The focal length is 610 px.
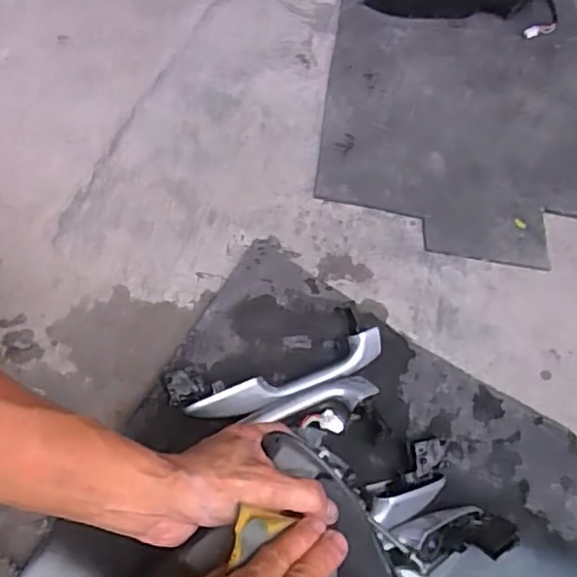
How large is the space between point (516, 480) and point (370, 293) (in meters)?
0.244

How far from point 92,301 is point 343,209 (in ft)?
1.124

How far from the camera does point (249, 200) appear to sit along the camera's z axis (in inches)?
31.19

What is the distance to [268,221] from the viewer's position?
0.780 m

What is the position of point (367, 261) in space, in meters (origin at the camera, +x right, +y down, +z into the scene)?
(0.095, -0.034, 0.761)

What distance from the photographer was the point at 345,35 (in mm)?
1093

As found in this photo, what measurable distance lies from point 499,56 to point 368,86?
0.283 metres

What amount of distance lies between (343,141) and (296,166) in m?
0.099

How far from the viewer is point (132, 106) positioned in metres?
0.899

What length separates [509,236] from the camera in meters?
0.810

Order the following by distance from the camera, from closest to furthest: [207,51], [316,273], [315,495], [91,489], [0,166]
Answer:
1. [91,489]
2. [315,495]
3. [316,273]
4. [0,166]
5. [207,51]

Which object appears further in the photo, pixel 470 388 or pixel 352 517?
pixel 470 388

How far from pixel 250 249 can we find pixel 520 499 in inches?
15.00

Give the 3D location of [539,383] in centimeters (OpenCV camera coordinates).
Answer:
(27.0, 10.2, 69.4)

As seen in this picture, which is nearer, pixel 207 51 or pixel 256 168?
pixel 256 168

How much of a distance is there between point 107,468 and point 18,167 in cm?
59.0

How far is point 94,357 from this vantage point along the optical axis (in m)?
0.612

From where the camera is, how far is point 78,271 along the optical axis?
0.695m

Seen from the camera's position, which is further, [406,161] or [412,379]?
[406,161]

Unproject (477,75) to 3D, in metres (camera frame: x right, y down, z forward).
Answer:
(0.319, -0.364, 1.054)

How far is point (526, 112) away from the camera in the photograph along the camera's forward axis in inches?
39.68

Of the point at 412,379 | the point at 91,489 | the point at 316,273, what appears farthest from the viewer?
the point at 316,273

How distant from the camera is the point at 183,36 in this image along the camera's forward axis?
1057 millimetres
